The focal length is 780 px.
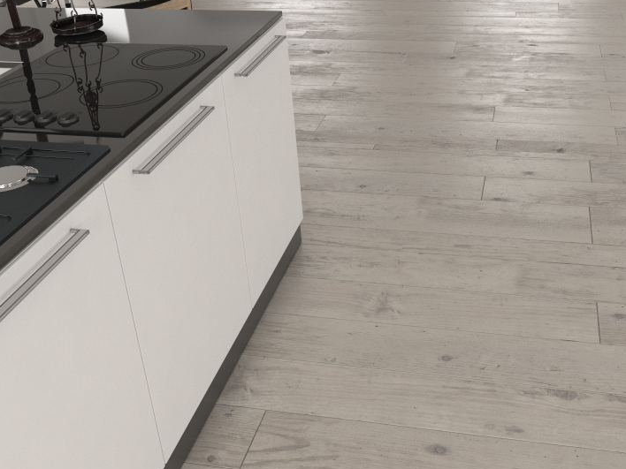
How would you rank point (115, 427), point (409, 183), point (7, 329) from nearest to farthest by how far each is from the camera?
point (7, 329), point (115, 427), point (409, 183)

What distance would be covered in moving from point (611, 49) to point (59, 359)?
4.20m

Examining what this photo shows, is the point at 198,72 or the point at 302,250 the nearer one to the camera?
the point at 198,72

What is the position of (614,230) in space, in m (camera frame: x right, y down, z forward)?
(1.14, -0.01, 2.88)

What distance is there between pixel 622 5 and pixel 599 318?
154 inches

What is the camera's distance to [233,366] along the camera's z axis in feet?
7.82

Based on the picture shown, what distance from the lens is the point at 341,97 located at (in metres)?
4.28

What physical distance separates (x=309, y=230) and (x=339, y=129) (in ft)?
3.26

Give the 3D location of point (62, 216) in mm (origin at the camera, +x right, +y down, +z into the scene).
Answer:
(-452, -33, 1449)

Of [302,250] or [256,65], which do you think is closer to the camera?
[256,65]

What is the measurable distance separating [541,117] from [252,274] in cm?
207

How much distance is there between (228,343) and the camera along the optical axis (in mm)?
2289

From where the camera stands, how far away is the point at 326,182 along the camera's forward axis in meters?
3.40

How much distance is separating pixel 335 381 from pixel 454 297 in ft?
1.80

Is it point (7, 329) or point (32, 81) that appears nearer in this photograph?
point (7, 329)

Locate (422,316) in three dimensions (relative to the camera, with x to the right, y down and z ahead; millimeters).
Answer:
(354, 265, 2528)

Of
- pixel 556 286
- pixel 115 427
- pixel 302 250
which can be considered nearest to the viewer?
pixel 115 427

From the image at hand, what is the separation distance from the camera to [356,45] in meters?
5.10

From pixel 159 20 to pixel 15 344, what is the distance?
1.47m

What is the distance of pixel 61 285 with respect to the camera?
145cm

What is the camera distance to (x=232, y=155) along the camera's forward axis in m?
2.20

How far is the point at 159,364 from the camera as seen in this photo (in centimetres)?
187

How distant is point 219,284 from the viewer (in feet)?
7.17
